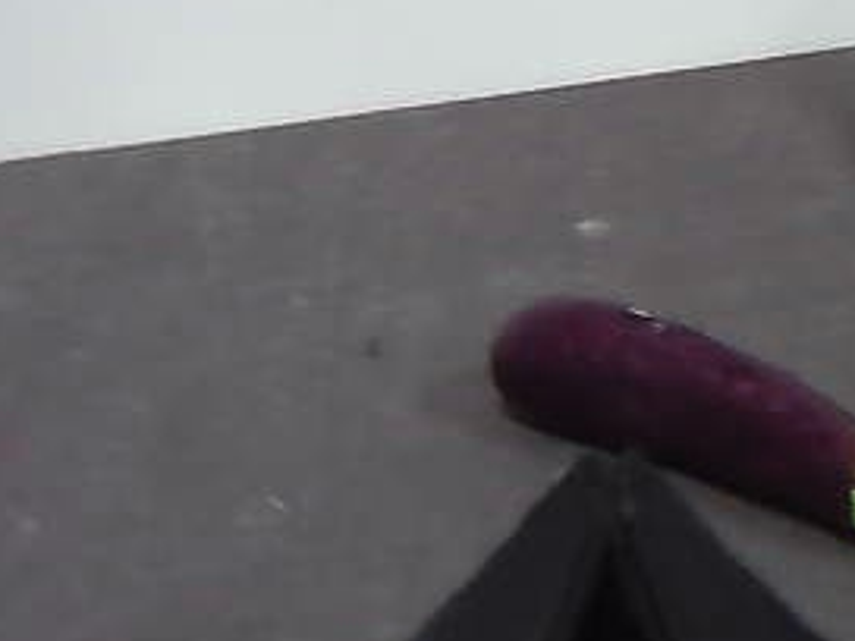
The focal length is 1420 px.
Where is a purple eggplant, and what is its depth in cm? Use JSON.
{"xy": [696, 403], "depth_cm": 41.9}
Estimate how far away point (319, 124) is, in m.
0.766
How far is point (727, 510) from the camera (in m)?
0.419
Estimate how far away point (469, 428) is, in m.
0.475
